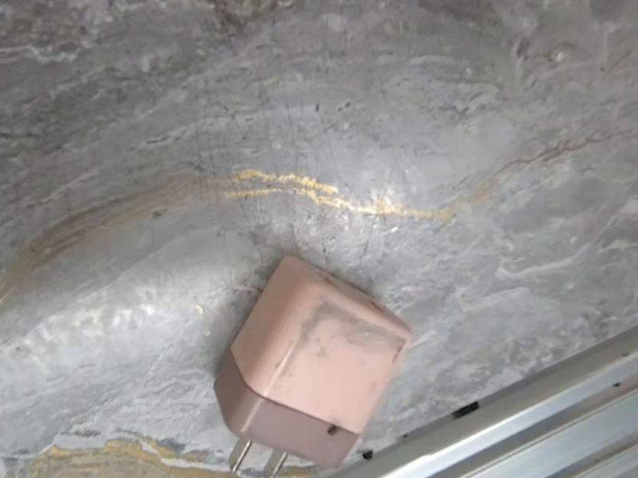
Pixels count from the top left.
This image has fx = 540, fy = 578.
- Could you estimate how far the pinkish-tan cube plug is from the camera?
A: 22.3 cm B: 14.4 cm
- B
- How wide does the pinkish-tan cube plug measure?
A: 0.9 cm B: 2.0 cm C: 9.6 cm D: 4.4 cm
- D
